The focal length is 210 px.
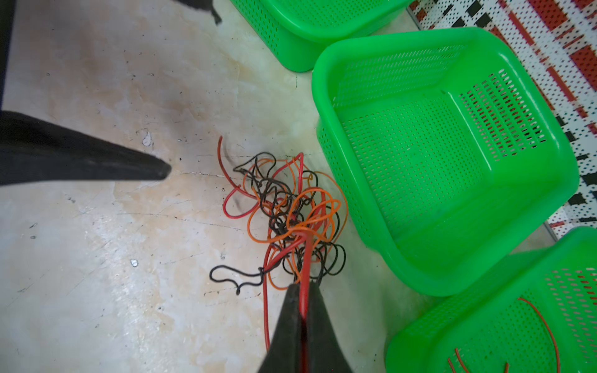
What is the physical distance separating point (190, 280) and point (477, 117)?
1.703 feet

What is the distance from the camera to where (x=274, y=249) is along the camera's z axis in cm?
24.8

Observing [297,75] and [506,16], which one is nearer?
[297,75]

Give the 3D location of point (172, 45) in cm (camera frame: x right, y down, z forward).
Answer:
(-17.5, -17.5, 28.4)

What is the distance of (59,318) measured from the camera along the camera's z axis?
0.609ft

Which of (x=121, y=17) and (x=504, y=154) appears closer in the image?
(x=121, y=17)

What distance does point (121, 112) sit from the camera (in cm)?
24.4

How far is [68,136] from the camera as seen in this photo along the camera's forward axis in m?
0.07

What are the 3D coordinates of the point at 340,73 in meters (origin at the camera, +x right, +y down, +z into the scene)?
(0.049, -0.126, 0.256)

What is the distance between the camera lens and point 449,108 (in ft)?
1.32

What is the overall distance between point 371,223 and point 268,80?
0.24 m

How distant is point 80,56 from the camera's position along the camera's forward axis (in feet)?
0.81

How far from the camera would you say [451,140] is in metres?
0.38

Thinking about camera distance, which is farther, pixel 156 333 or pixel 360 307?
pixel 360 307

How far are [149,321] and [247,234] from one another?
0.12 m

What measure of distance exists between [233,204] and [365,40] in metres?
0.24

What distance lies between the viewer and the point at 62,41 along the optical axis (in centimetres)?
24.7
